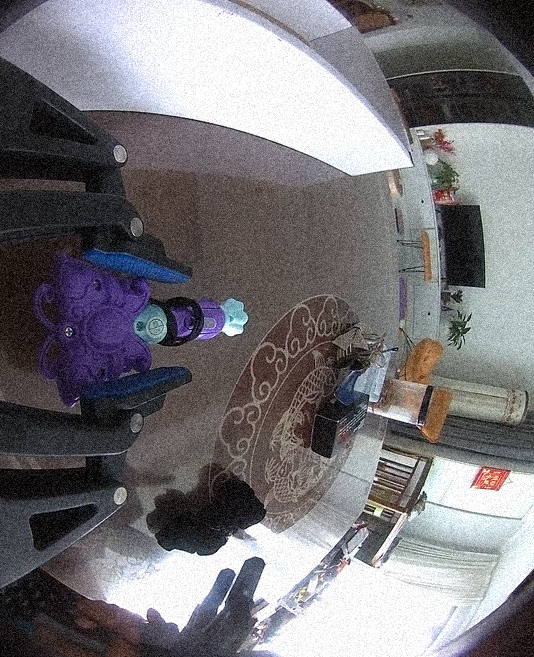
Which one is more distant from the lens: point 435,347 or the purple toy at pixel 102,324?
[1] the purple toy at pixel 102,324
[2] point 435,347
[2]
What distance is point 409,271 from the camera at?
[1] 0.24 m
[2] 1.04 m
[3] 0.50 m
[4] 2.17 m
[4]
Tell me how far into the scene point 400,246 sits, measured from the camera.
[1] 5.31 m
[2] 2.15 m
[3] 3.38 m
[2]
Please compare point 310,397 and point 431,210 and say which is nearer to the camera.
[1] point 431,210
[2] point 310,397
[2]
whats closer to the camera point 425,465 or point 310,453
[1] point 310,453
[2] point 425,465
[1]
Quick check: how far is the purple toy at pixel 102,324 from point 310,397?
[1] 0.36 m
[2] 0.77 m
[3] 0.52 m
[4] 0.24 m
[4]
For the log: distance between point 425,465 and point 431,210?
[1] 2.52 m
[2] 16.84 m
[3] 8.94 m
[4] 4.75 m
[1]
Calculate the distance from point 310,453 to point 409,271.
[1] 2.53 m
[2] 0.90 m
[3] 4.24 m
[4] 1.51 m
[1]
